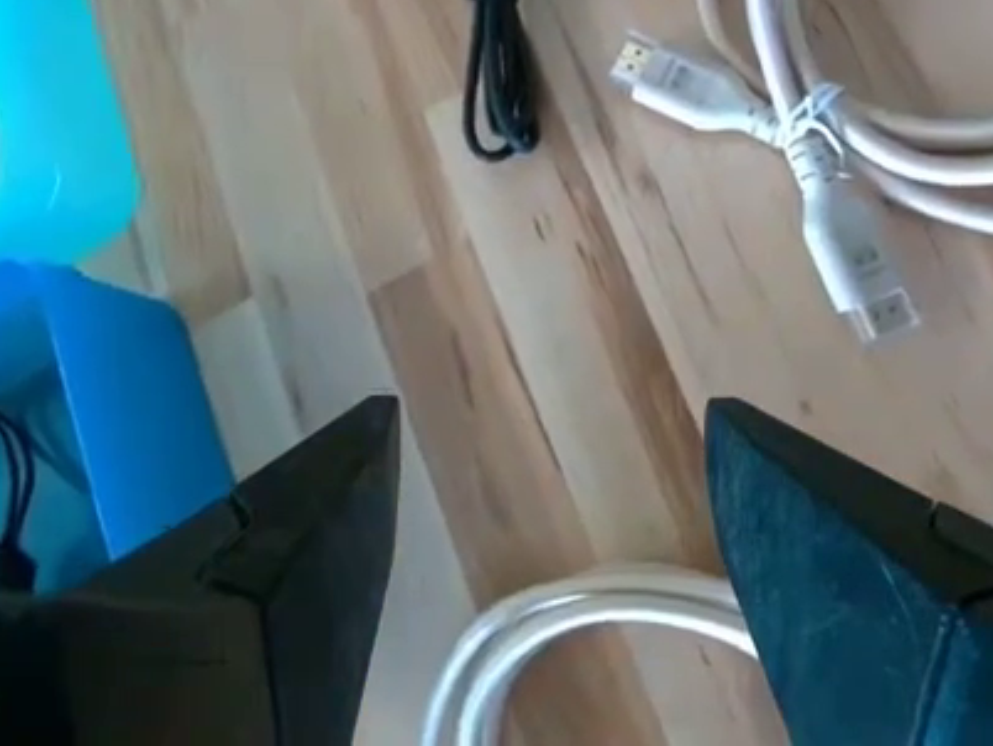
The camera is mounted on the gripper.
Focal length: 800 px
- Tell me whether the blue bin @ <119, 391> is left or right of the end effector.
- left
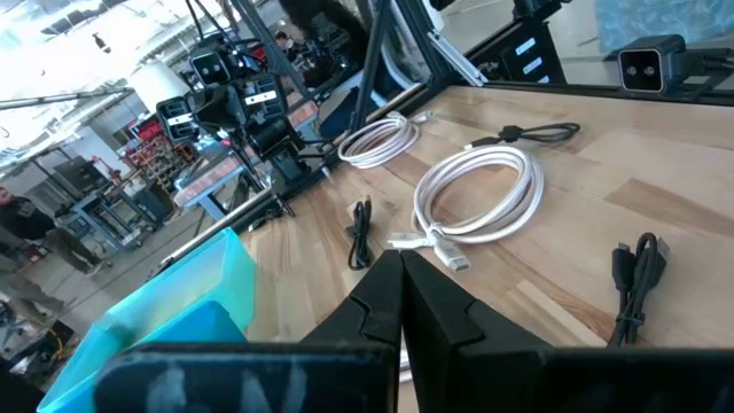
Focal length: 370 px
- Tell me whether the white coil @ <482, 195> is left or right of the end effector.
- right
